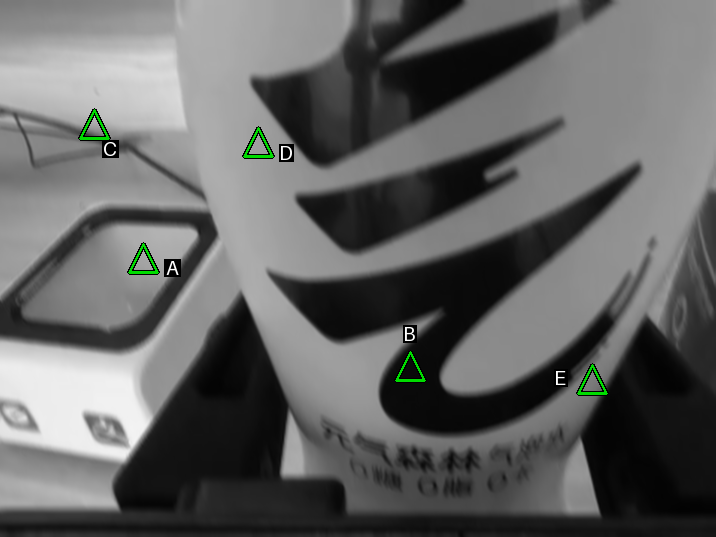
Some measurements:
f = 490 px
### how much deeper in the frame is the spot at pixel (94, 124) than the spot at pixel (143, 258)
about 32.0 cm

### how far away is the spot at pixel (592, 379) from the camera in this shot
about 7.2 cm

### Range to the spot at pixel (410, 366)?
about 6.5 cm

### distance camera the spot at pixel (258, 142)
about 5.4 cm

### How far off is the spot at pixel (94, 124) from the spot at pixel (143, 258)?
about 40.6 cm

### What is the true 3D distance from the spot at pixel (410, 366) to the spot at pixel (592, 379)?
about 3.0 cm

